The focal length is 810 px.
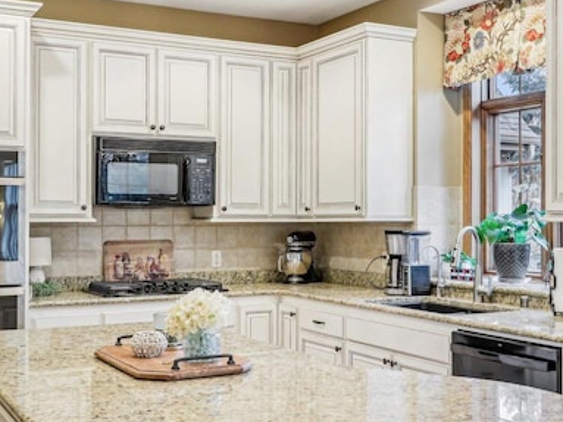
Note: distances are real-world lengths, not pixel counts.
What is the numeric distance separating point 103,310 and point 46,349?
1.67 meters

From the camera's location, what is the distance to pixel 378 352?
3.94 m

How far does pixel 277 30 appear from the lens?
5526mm

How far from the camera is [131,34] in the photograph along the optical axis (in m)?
4.68

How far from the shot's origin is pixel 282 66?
17.0 feet

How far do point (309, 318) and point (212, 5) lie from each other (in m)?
2.07

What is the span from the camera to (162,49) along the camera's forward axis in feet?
15.7

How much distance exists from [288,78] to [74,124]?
1.42 m

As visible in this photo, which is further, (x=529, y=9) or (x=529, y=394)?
(x=529, y=9)

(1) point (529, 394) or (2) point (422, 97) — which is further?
(2) point (422, 97)

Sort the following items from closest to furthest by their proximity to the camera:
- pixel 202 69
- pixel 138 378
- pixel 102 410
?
pixel 102 410, pixel 138 378, pixel 202 69

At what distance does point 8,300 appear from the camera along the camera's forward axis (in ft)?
13.6

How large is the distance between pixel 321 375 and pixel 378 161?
2.48 m

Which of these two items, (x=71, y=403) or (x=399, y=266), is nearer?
(x=71, y=403)

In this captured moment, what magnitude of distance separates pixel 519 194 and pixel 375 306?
1079 mm

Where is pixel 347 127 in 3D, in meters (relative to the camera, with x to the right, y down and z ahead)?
(0.39, -0.49, 4.71)

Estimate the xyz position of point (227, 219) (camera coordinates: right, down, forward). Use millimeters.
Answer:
(-335, 55, 4994)

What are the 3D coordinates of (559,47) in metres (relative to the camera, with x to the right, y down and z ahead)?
(1.15, -0.68, 3.32)

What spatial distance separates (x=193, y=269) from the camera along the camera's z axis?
17.1ft

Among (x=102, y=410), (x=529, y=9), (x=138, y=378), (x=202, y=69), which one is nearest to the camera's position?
(x=102, y=410)

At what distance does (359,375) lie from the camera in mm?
2232

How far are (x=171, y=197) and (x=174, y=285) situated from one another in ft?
1.72

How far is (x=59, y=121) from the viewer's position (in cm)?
449
